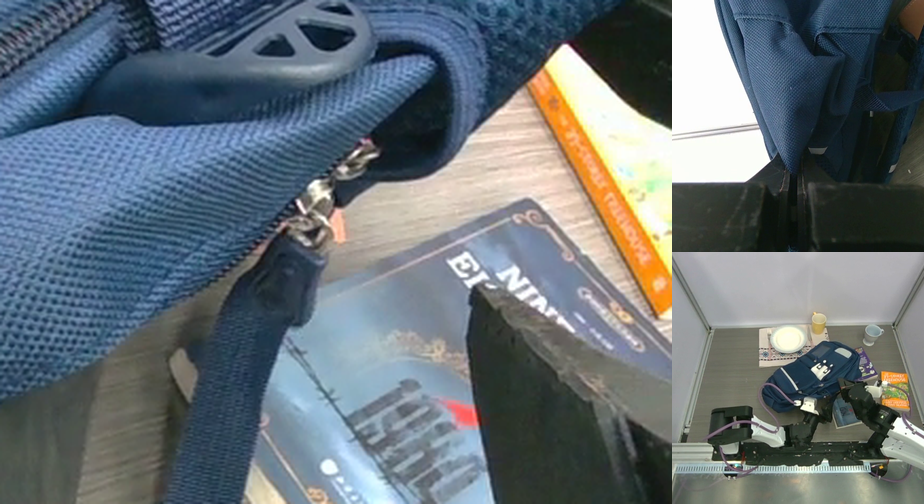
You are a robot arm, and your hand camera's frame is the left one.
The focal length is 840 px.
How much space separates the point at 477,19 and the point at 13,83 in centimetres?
6.9

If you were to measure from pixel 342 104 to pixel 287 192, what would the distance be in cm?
1.4

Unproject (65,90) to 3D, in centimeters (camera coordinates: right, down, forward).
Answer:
(-3.7, -2.2, 11.2)

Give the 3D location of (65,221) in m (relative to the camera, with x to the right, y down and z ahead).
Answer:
(-0.029, -0.003, 0.088)

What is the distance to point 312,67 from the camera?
0.108 meters

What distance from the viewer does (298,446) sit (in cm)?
29.1

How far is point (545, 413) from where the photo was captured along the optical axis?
108 mm

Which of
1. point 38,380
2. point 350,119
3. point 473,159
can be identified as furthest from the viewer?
point 473,159

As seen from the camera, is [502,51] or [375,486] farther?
[375,486]

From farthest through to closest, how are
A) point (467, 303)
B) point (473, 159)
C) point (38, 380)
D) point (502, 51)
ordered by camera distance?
point (473, 159) → point (467, 303) → point (502, 51) → point (38, 380)

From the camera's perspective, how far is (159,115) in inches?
4.40

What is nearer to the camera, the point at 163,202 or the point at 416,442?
the point at 163,202

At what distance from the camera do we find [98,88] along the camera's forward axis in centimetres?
11.5

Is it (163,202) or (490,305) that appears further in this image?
(490,305)

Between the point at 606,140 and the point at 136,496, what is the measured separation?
0.327 m

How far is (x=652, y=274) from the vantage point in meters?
0.428

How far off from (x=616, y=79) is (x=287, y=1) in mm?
68

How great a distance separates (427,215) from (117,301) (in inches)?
12.80

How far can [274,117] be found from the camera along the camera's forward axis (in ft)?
0.351

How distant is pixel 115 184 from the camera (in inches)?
3.60

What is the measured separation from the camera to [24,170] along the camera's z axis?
0.295 ft

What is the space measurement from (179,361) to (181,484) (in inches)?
2.20

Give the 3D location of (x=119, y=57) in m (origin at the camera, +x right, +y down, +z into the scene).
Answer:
(-0.031, -0.028, 0.116)
